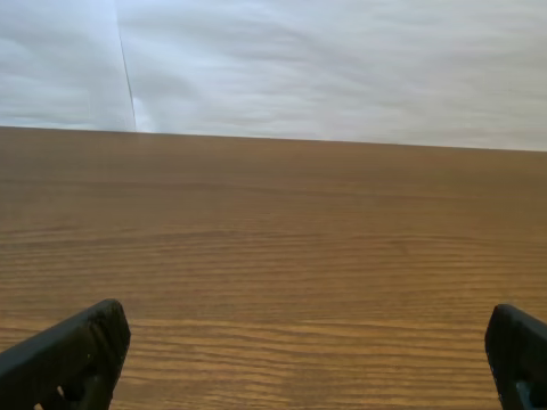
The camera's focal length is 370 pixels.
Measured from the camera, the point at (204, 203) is 46 cm away.
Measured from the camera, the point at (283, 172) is 53 cm away.
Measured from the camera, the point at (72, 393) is 9 cm away.
